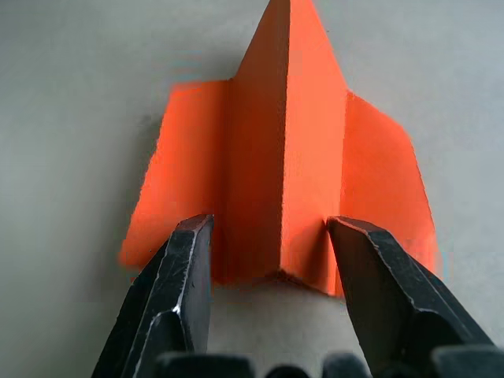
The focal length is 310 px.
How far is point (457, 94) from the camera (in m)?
0.143
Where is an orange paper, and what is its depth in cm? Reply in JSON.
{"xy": [273, 150], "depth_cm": 9.3}
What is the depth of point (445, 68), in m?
0.151
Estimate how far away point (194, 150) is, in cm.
11.8
